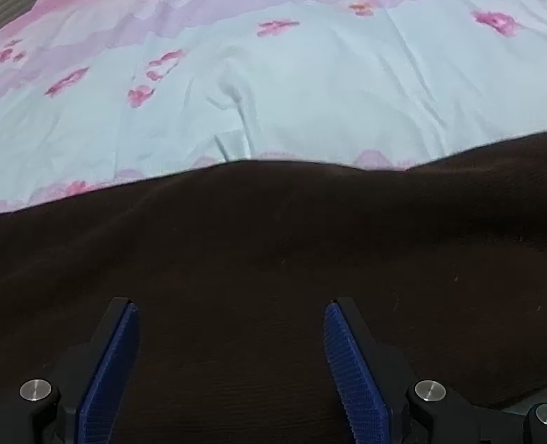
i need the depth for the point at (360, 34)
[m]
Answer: 0.400m
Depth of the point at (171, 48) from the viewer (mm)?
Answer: 498mm
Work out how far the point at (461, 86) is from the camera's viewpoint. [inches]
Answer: 13.3in
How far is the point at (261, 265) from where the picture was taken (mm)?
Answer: 223mm
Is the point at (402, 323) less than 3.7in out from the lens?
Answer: nope
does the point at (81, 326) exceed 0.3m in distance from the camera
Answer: nope
